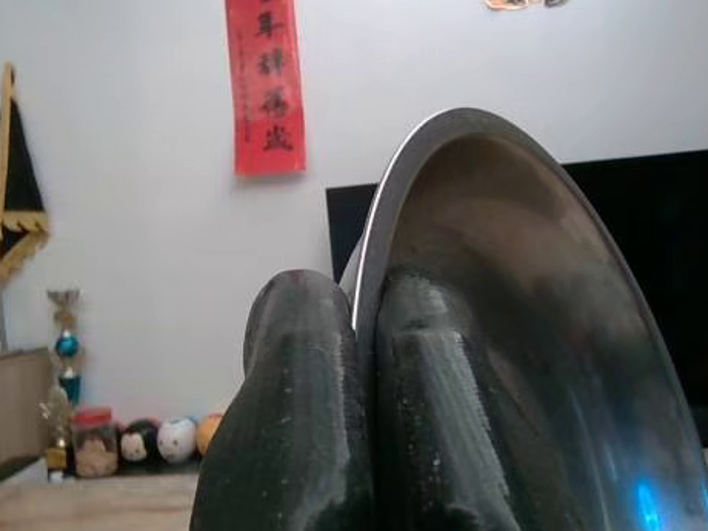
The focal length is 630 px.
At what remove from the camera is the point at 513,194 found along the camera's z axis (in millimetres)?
189

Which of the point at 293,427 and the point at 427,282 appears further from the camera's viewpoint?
the point at 427,282

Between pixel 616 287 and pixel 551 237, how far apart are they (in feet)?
0.11

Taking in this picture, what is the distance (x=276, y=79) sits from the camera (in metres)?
1.66

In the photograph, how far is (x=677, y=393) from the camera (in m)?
0.23

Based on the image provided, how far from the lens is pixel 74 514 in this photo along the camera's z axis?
2.701ft

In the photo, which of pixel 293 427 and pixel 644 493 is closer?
pixel 293 427

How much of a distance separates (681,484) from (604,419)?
0.03m

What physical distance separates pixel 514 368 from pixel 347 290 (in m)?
0.13

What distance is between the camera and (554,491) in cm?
6.2

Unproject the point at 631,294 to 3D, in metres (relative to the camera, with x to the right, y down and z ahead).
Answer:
(0.097, 0.010, 0.224)

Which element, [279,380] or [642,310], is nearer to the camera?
[279,380]

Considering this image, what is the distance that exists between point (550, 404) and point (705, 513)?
0.06 m

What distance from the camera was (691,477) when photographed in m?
0.22

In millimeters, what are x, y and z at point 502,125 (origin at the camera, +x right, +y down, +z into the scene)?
(39, -37, 166)

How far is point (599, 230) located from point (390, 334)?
15.3cm

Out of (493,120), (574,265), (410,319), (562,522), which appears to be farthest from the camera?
(574,265)

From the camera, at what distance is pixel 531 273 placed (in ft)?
0.69

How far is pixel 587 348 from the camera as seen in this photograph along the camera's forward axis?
8.82 inches

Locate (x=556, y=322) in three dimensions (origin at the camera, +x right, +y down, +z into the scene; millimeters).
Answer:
(69, 20, 218)

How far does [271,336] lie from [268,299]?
0.042 feet

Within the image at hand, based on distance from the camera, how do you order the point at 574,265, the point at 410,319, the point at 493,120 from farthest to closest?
the point at 574,265, the point at 493,120, the point at 410,319

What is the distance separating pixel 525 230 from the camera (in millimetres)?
201
